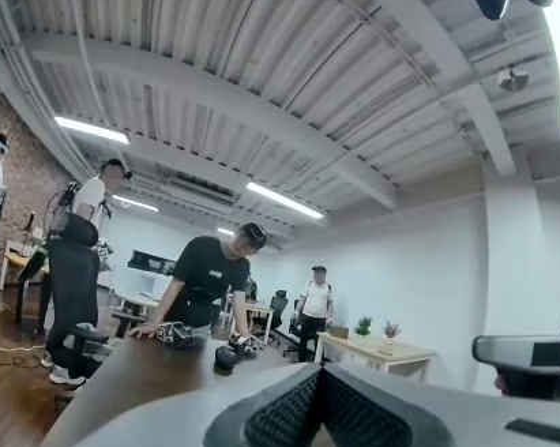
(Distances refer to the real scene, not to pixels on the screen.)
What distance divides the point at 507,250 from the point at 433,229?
0.98 meters

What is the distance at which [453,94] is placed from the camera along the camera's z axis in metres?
1.05

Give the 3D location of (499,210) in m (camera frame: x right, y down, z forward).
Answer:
(2.122, -0.237, 1.356)

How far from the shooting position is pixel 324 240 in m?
4.25

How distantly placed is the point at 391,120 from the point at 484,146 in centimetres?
110.3

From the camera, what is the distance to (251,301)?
15.395 ft

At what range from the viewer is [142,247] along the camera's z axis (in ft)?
17.23

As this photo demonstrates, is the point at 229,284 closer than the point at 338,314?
Yes

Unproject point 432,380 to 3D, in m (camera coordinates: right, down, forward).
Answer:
(1.644, 1.711, 1.443)

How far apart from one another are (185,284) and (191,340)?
1.134 ft

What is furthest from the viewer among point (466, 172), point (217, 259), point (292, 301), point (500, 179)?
point (292, 301)

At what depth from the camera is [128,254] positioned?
511.7 centimetres

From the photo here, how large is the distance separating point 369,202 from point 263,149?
193.6 centimetres

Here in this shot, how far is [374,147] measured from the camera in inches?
92.28

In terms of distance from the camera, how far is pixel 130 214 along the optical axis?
5.22m

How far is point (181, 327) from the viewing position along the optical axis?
0.87m

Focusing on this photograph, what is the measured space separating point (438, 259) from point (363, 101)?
1966mm

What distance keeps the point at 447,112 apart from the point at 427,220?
1.36m

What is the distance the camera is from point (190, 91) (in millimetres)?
1894

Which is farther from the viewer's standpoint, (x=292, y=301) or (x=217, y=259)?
(x=292, y=301)

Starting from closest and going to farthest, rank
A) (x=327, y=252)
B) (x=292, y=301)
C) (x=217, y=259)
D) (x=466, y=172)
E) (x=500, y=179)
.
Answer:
(x=217, y=259), (x=500, y=179), (x=466, y=172), (x=327, y=252), (x=292, y=301)

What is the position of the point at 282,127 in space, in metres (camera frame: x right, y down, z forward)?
(0.007, -1.043, 2.196)

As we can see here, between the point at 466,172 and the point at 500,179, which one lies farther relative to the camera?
the point at 466,172
